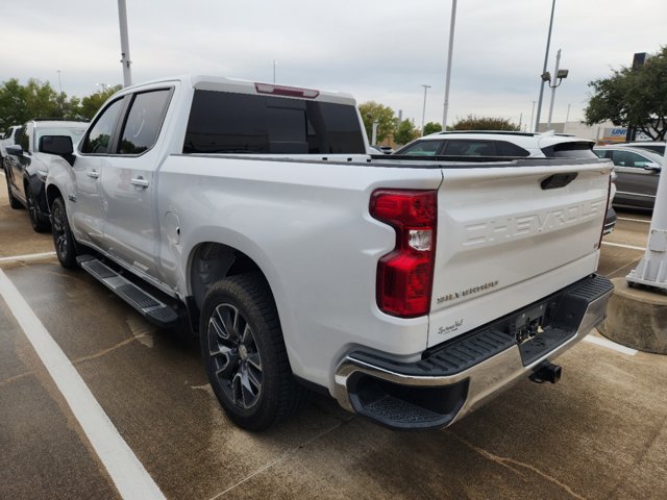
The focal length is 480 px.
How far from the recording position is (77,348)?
381 centimetres

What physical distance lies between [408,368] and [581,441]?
5.22 feet

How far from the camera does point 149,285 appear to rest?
4.26 m

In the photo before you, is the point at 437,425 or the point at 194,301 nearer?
the point at 437,425

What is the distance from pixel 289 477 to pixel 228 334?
832 mm

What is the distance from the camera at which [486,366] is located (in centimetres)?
196

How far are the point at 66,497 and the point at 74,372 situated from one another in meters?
1.33

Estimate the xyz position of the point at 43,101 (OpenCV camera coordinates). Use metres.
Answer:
(-32.82, -16.79, 54.44)

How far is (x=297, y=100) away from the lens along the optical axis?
3.89 metres

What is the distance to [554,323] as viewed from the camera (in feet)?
9.13

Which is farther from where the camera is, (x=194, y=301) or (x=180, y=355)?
(x=180, y=355)

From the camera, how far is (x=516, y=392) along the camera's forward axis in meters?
3.30

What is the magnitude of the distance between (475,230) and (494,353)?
1.71ft

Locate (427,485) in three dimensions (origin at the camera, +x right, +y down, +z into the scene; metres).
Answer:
(0.46, 1.16, 2.37)

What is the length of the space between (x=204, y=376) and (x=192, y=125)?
5.79 ft

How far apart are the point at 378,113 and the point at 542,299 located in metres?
78.8

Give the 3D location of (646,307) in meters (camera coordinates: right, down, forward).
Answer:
(2.55, 0.47, 3.92)

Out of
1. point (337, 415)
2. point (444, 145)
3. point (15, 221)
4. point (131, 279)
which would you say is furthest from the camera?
point (15, 221)

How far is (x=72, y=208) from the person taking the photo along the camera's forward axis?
5.03 m

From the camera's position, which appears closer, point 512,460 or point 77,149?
point 512,460

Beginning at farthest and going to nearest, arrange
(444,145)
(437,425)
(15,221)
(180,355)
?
1. (15,221)
2. (444,145)
3. (180,355)
4. (437,425)

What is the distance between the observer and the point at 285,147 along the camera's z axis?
3834 mm

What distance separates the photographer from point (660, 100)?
25.8 m
